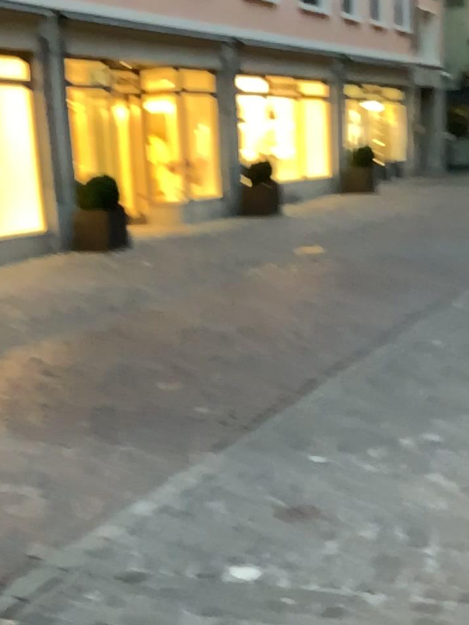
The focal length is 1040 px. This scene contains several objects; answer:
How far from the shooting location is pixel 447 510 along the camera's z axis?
11.9ft

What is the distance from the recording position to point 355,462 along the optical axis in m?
4.27

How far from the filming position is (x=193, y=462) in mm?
4441

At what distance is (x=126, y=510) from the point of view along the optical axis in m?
3.90

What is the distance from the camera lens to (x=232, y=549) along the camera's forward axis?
345 centimetres

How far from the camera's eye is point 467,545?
10.8ft

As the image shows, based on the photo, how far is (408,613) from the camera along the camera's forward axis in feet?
9.42
